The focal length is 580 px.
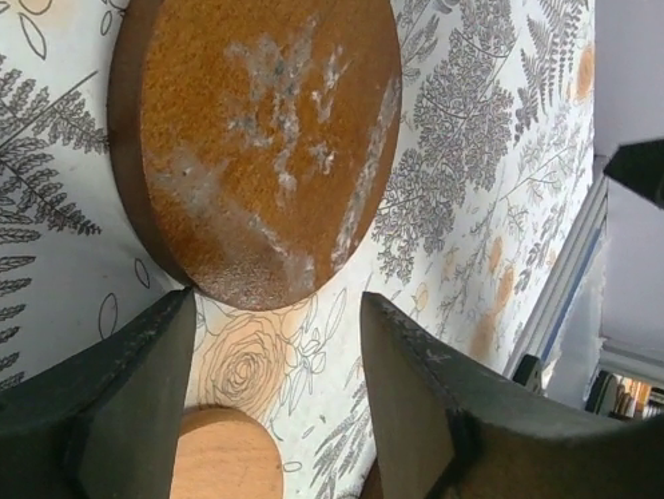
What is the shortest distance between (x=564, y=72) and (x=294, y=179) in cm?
29.3

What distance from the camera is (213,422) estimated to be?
0.162 meters

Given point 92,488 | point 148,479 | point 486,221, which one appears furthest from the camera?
point 486,221

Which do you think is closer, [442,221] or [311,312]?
[311,312]

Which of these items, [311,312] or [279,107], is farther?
[311,312]

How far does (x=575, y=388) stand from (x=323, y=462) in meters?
0.500

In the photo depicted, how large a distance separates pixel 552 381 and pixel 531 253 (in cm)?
18.0

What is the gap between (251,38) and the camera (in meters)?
0.135

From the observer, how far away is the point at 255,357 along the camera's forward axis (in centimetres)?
18.2

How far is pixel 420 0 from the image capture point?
217 millimetres

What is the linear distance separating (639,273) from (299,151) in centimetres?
58.8

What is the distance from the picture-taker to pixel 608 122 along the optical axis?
520mm

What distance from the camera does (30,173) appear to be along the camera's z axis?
0.109m

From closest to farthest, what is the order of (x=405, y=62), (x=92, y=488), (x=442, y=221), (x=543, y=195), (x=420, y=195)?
(x=92, y=488) < (x=405, y=62) < (x=420, y=195) < (x=442, y=221) < (x=543, y=195)

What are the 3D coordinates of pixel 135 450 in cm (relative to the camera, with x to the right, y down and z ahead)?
(-3.1, 3.1, 8.8)

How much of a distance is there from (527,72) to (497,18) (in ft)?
0.191

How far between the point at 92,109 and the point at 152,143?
15 millimetres

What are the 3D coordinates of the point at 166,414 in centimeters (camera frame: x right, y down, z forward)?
(-3.2, 3.2, 11.0)

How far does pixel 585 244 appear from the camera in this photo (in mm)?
546

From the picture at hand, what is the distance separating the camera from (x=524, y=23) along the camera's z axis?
31.1 centimetres

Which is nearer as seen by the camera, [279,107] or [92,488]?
[92,488]

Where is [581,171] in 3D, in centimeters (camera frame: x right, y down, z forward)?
(20.2, -6.3, 48.2)

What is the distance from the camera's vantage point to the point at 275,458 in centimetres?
19.2
